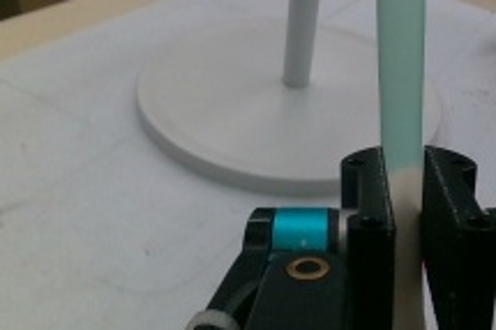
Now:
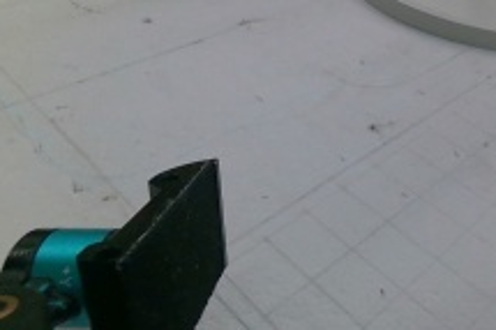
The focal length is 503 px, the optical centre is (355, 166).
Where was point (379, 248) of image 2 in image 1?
out of view
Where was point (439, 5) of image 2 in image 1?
[238, 150]
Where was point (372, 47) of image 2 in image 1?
[161, 223]
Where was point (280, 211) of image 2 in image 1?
out of view
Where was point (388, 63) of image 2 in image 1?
[179, 246]
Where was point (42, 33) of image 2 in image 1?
out of view
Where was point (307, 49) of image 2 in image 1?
[78, 245]
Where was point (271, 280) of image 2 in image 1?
out of view
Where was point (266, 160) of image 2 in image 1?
out of view
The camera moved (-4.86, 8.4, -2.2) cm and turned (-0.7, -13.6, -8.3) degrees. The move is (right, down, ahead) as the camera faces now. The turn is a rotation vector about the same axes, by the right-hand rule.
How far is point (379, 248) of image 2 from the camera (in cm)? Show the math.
In image 1: out of view, so can't triangulate
Depth ≈ 17.9 cm
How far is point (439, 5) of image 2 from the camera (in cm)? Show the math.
In image 1: (238, 150)
Lens distortion: small
Without the rotation = (238, 150) rotated by (0.7, 13.6, 8.3) degrees = (363, 137)
Shift in y = 137 − 5 = 132 px
Pixels from centre = 137 − 166 = -29 px
Depth = (focal length × move down − pixels from centre × move ahead) / shift = (503 × 8.4 − (-29) × (-2.2)) / 132 = (4225.2 − 63.8) / 132 = 4161.4 / 132 = 31.5 cm
